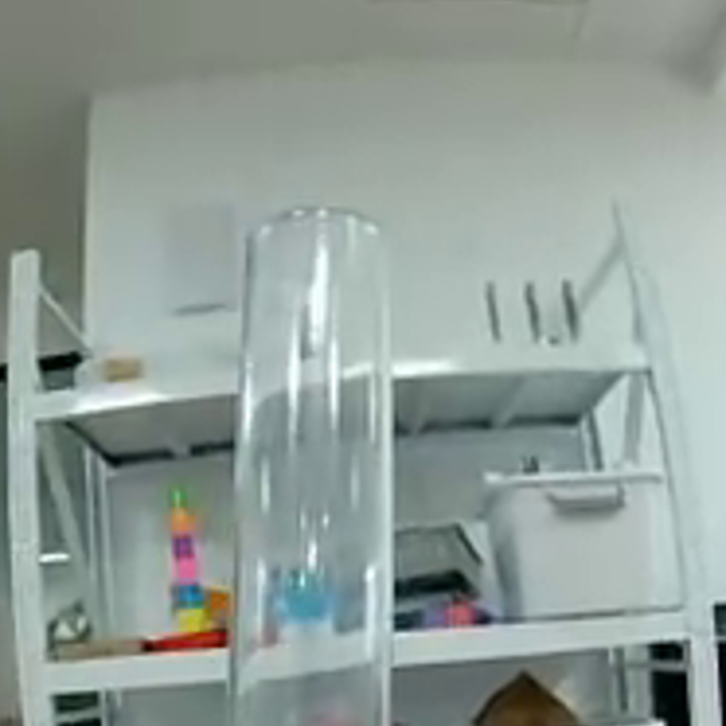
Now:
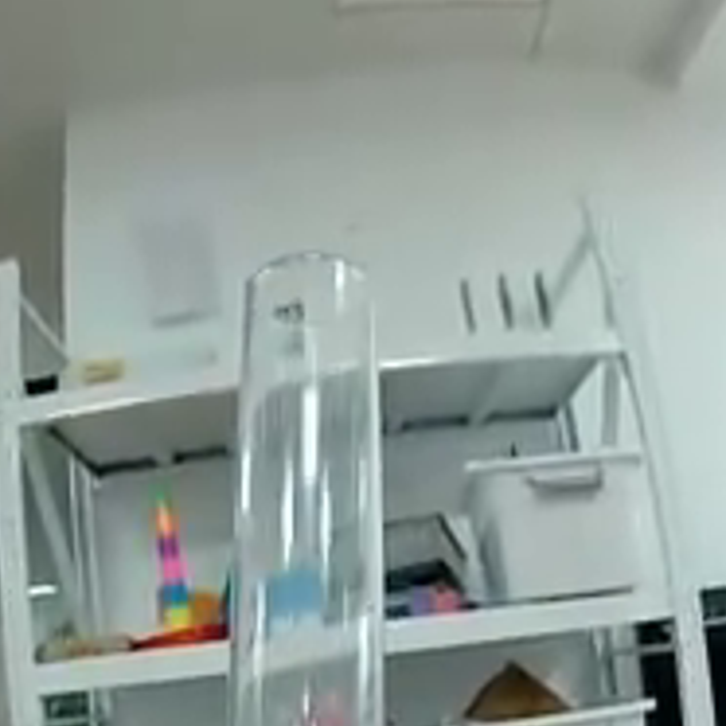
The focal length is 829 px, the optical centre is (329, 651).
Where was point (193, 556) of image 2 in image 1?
[208, 555]
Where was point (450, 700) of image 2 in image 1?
[459, 708]
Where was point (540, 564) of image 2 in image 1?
[557, 580]
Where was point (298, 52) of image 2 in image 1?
[330, 39]
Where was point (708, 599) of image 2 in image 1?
[721, 614]
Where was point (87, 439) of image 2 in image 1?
[104, 431]
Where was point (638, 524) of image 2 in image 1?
[656, 544]
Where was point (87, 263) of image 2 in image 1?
[109, 248]
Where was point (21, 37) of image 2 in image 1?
[47, 16]
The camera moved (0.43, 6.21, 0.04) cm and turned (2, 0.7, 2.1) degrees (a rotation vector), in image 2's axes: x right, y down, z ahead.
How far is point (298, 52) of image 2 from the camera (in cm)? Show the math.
In image 1: (330, 39)
Lens distortion: too large to triangulate
Depth by eye ≈ 177.5 cm
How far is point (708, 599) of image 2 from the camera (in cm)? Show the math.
In image 1: (721, 614)
Lens distortion: too large to triangulate
Depth by eye ≈ 172.9 cm
